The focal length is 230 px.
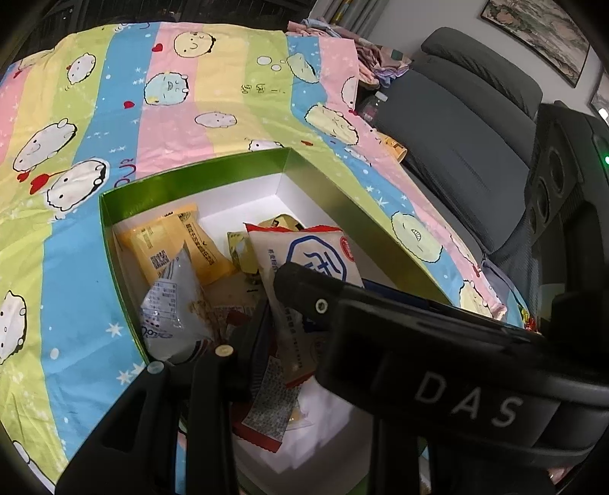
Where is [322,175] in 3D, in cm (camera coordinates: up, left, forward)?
(7.3, -1.8, 22.5)

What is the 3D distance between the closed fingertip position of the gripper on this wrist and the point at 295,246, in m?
0.037

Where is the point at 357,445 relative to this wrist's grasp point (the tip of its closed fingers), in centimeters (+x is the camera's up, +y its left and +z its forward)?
(-12.6, -4.3, 0.6)

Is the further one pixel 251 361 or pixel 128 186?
pixel 128 186

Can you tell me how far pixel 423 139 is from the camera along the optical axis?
0.577 m

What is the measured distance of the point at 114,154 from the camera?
0.778 ft

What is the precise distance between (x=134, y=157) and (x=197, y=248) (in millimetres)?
220

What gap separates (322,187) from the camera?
0.232m

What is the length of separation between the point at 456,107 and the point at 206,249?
0.868 metres

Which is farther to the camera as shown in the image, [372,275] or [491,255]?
[491,255]

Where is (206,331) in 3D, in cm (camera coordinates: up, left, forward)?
(-4.5, 5.4, 11.3)

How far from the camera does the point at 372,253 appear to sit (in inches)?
8.54

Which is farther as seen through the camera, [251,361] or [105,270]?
[105,270]

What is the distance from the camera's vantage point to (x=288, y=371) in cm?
10.7

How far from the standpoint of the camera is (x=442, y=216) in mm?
560

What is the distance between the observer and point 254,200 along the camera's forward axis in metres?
0.267

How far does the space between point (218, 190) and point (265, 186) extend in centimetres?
6.2

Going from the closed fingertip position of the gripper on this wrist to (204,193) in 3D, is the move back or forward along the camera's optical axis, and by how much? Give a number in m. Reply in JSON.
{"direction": "forward", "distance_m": 0.077}

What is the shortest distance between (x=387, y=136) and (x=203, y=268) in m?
0.652

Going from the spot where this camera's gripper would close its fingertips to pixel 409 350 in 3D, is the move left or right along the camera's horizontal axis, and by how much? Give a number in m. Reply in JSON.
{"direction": "right", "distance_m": 0.019}

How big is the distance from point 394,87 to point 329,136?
38.8cm

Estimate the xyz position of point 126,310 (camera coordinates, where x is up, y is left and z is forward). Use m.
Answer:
(-0.031, 0.090, 0.089)

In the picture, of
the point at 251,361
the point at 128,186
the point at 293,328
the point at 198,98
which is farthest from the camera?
the point at 198,98

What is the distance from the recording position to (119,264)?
126 millimetres

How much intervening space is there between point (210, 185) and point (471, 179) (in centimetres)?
67.7

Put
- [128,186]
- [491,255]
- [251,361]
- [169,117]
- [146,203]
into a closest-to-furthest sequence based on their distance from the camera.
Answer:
[251,361] → [128,186] → [146,203] → [169,117] → [491,255]

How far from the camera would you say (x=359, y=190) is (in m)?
0.395
